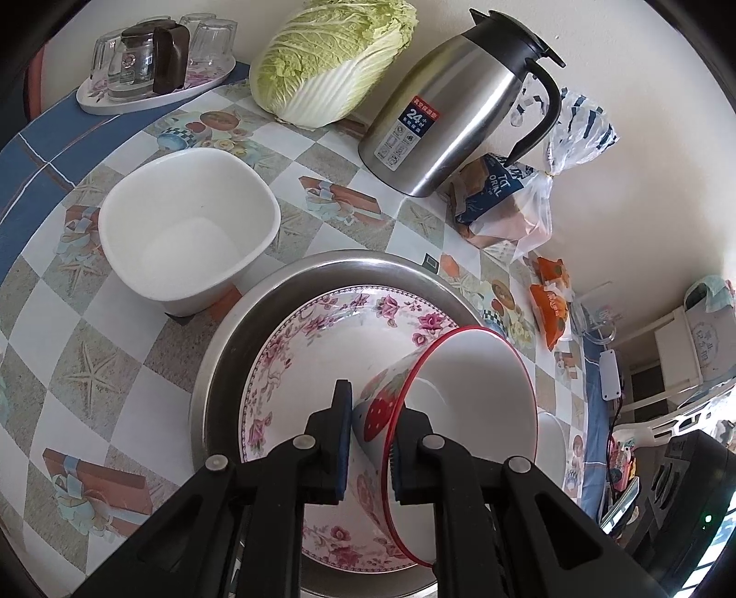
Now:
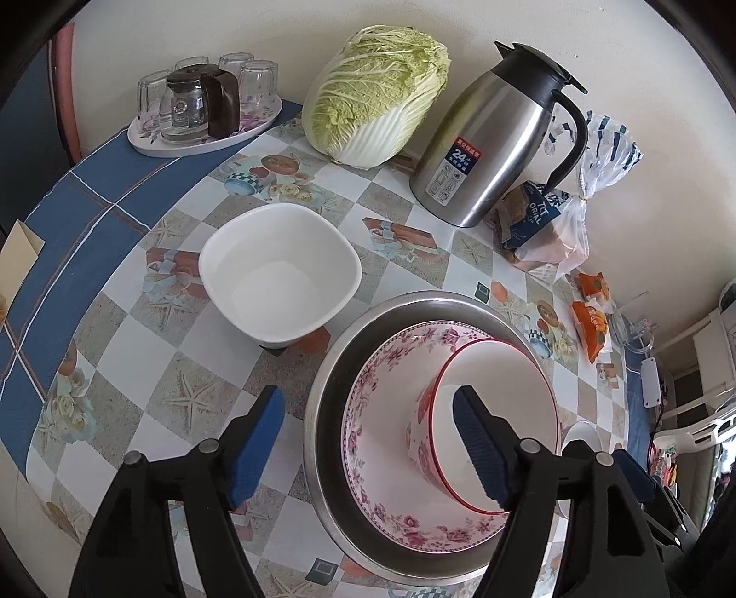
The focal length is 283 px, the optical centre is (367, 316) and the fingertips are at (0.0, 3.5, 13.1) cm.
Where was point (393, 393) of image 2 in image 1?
[313, 375]
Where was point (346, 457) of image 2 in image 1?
[246, 454]
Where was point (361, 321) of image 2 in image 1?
[273, 279]
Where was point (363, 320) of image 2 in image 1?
[275, 278]
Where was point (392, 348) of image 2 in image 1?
[311, 316]
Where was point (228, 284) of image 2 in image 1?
[136, 240]
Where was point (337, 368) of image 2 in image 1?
[240, 335]
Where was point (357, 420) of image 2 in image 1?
[264, 405]
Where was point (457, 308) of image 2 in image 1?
[398, 273]
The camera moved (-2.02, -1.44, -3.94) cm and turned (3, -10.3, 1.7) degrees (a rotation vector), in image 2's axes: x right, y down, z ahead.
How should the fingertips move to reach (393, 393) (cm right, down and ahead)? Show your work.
In image 1: (313, 375)
Lens distortion: small
Corrected for the turn = (313, 375) rotated by (-3, 10.3, -1.7) degrees = (366, 390)
Disparity in x = 366 - 393 = -27 px
Pixels from centre = 366 - 367 = -1 px
Depth = (focal length · move right - pixels from centre · move ahead) / disparity = (283 · (-2.02) - (-1) · (-3.94)) / (-27) = (-571.66 - 3.94) / (-27) = -575.6 / (-27) = 21.3 cm
Right of the camera ≈ 2.1 cm
Down from the camera ≈ 6.0 cm
From the fingertips = (right, down, depth) - fingertips = (2.1, 6.0, 21.3) - (0.0, 3.5, 13.1) = (2.1, 2.5, 8.2) cm
Between the fingers? no
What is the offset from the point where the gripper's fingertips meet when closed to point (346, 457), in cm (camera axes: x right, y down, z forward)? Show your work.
In image 1: (246, 454)
Lens distortion: too large to triangulate
Estimated depth ≈ 15.1 cm
Right of the camera ≈ -1.2 cm
Down from the camera ≈ 8.3 cm
From the fingertips = (right, down, depth) - fingertips = (-1.2, 8.3, 15.1) - (0.0, 3.5, 13.1) = (-1.2, 4.8, 2.0) cm
Between the fingers? no
